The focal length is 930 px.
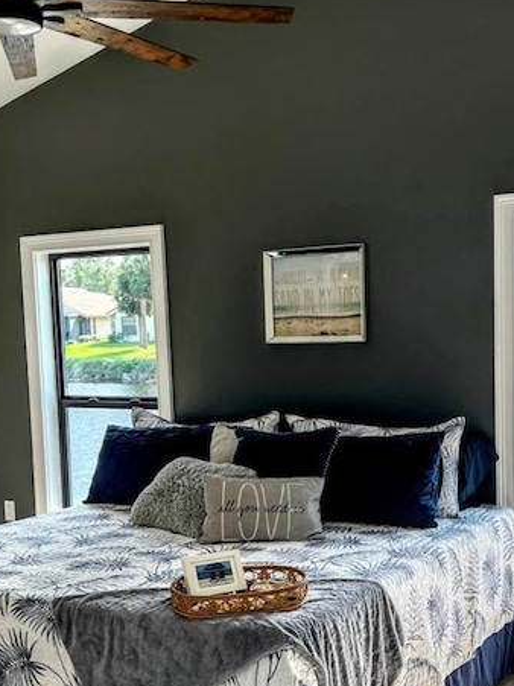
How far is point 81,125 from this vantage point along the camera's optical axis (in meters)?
5.19

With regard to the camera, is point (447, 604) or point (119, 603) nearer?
point (119, 603)

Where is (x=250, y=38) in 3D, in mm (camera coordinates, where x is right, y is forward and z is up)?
(-29, 4604, 1458)

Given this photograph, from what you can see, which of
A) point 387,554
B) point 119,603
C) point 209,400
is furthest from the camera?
point 209,400

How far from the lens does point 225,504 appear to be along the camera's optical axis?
11.7 ft

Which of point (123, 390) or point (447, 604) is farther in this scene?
point (123, 390)

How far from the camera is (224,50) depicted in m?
4.69

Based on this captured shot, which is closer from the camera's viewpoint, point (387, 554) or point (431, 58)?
point (387, 554)

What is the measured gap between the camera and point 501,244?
12.9ft

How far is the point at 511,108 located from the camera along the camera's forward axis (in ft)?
12.8

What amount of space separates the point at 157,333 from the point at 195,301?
282 mm

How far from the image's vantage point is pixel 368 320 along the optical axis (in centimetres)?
431

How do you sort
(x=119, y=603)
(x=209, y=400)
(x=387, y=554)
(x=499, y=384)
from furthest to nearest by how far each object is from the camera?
(x=209, y=400) > (x=499, y=384) > (x=387, y=554) > (x=119, y=603)

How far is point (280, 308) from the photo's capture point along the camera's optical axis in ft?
15.0

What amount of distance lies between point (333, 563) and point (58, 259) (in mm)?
3026

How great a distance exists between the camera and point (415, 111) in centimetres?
416

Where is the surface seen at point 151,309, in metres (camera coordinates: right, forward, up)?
(-0.57, 5.08, 0.18)

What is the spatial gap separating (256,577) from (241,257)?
2262mm

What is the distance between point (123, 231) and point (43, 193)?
0.64m

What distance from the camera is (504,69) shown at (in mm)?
3918

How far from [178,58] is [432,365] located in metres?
1.71

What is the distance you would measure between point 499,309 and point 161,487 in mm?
1614

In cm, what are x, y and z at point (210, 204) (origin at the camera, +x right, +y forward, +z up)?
(-23, 479, 69)
